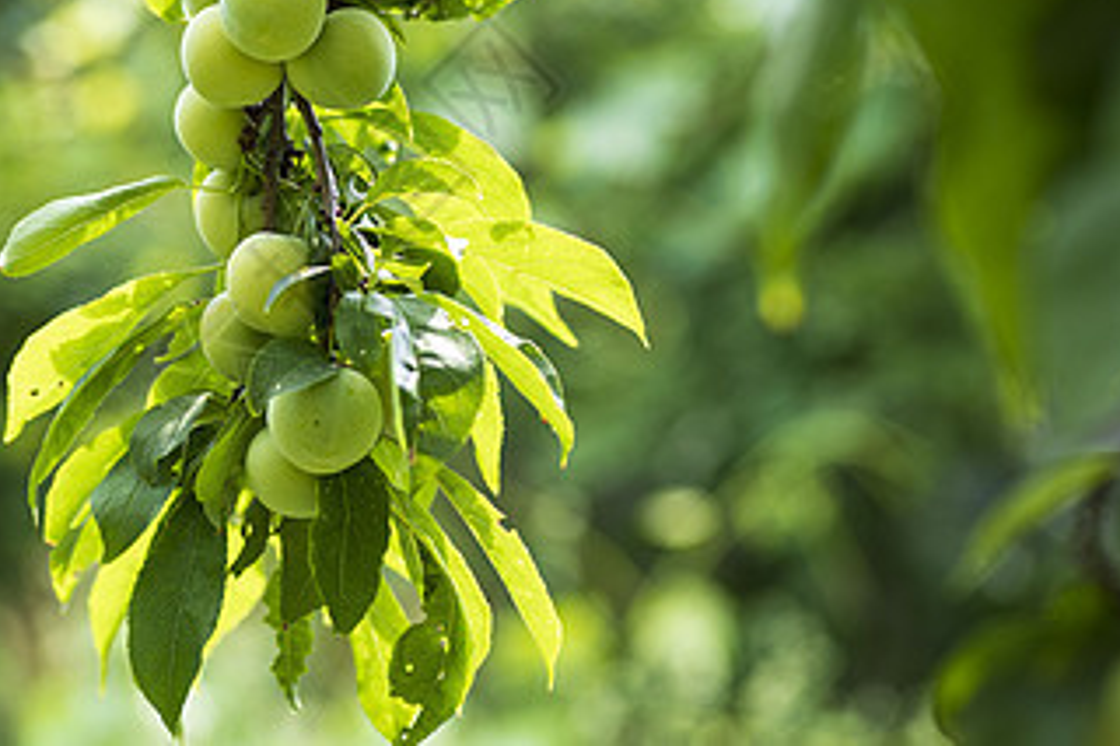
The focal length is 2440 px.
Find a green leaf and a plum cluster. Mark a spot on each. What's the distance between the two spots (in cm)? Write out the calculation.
Green leaf: at (176, 607), depth ~ 67.7 cm
Plum cluster: at (295, 54), depth ~ 68.3 cm
Gap in the image plane ~ 15.7 cm
Depth gap = 68.3 - 67.7 = 0.6 cm
Total distance = sqrt(gap in the image plane**2 + depth gap**2) = sqrt(15.7**2 + 0.6**2) = 15.7 cm
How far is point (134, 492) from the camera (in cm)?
68.7
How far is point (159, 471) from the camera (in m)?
0.682
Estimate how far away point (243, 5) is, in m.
0.667
